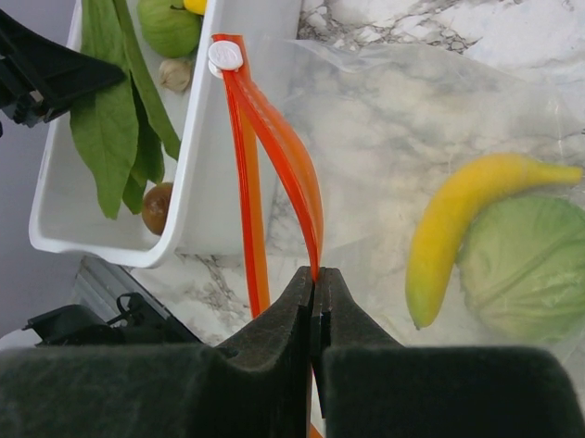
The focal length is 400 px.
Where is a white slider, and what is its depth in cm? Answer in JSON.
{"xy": [224, 56], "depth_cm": 15.8}
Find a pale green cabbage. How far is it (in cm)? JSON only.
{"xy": [540, 269], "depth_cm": 23.7}
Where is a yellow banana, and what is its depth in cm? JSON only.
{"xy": [461, 222], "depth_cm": 27.1}
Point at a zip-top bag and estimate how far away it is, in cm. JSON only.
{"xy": [405, 120], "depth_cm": 39.7}
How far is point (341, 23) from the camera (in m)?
0.465
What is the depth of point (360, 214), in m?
0.409
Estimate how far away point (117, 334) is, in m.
0.480
